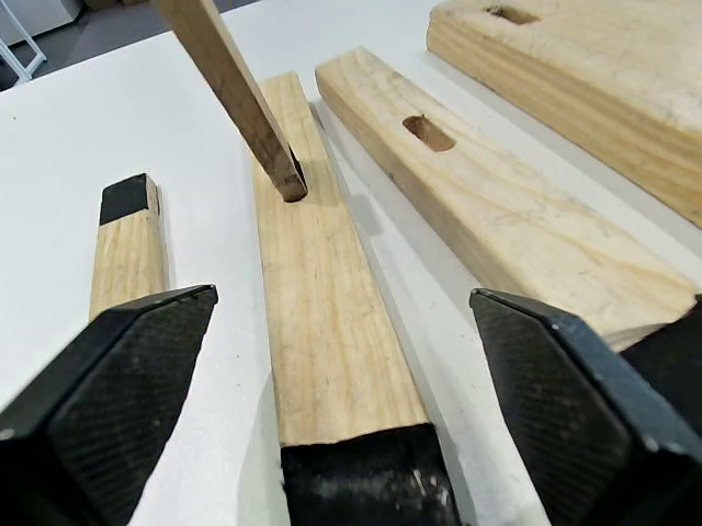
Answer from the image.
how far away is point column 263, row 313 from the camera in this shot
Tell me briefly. Depth: 13.2 centimeters.
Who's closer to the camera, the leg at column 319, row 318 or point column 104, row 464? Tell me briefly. Point column 104, row 464 is closer.
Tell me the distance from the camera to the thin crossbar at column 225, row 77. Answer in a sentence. The thin crossbar at column 225, row 77 sits about 9.5 centimeters away.
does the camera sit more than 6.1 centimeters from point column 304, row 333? Yes
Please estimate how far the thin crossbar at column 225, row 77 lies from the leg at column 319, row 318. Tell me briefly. ~7.5 centimeters
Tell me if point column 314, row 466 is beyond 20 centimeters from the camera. No
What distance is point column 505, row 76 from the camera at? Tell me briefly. 17.8 centimeters or so.
